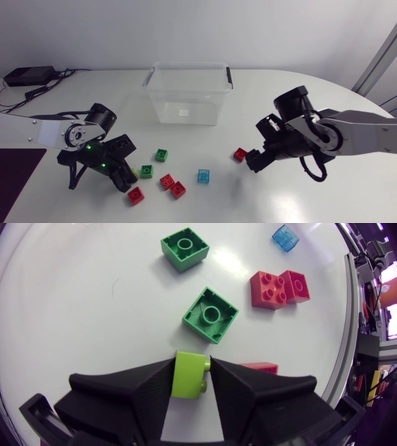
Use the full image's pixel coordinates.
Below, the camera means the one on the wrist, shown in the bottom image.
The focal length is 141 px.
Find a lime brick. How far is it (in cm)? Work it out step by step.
Pixel: (188, 377)
Edges: (173, 373), (203, 377)
Span in the image = sqrt((203 - 173)**2 + (377 - 373)**2) = 30 px
Physical span ~ 2.0 cm
Depth = focal length * physical span / span in the image = 141 * 2.0 / 30 = 9.4 cm
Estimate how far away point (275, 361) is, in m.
0.13
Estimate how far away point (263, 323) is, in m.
0.13
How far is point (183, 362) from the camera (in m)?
0.09
